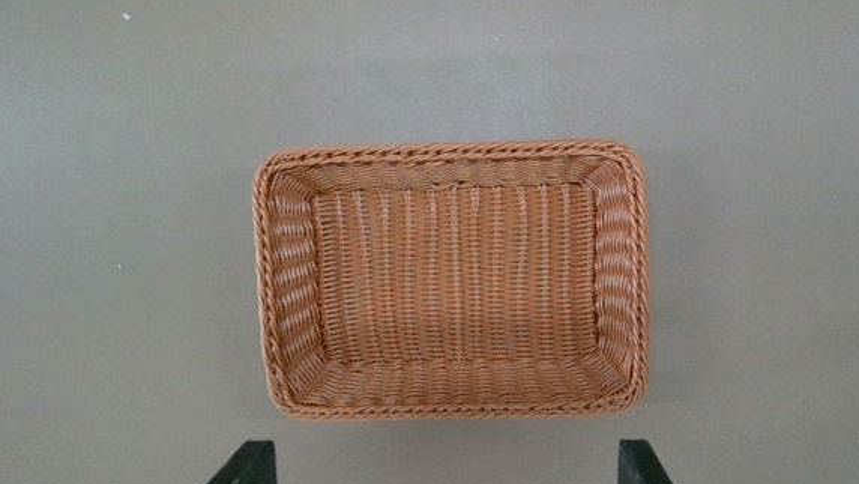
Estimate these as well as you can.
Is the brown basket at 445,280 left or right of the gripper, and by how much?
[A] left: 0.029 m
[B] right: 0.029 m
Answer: A
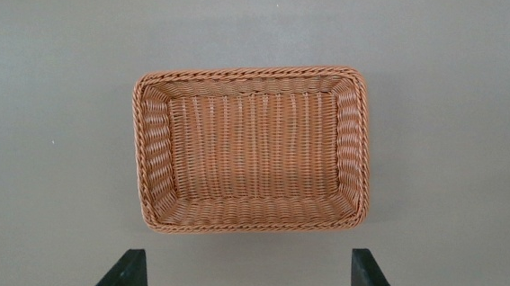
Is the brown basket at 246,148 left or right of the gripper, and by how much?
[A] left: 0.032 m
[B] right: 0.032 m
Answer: A
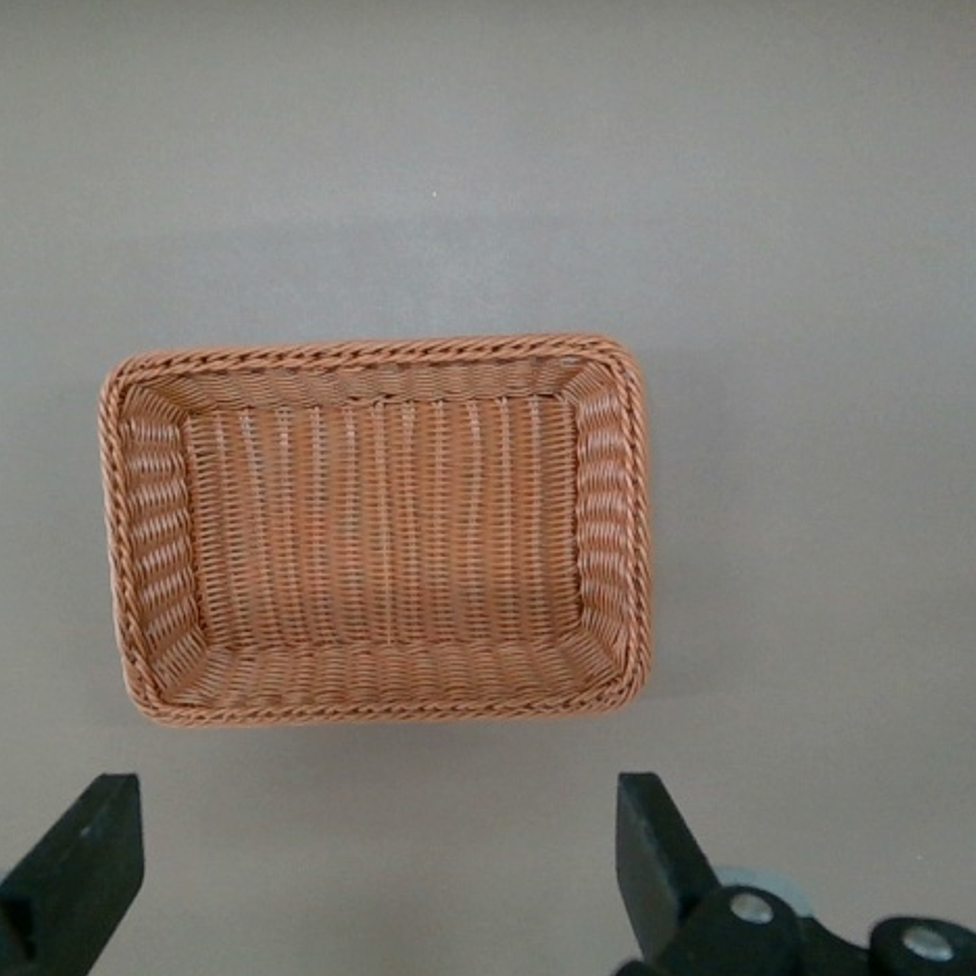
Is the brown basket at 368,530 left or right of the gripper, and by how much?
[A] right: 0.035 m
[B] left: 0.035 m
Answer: B
